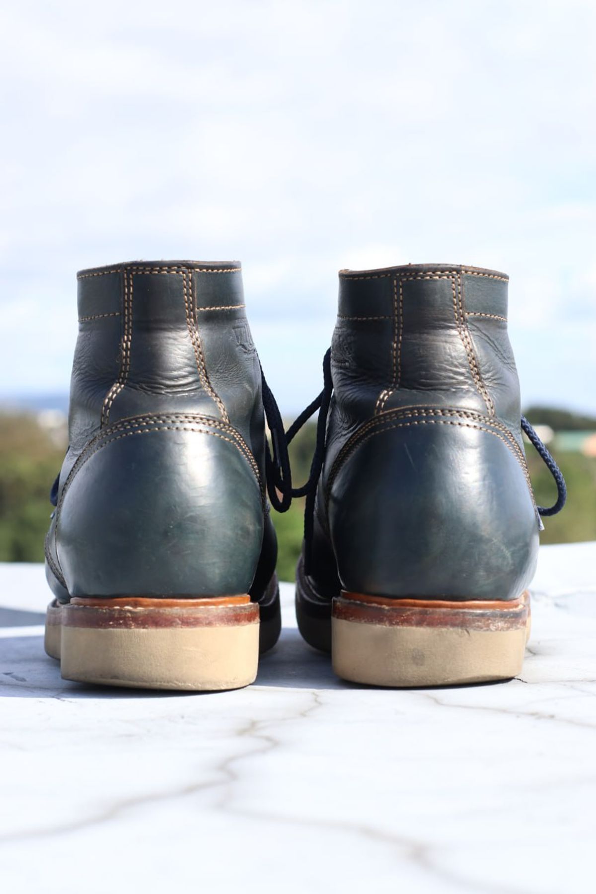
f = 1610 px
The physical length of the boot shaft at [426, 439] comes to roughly 13.0 cm.
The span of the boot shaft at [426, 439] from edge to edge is 7.6 cm.
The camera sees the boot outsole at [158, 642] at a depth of 59.3 cm.
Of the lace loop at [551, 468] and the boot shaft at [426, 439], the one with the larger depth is the lace loop.
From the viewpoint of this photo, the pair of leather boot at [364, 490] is 62.9 cm away.
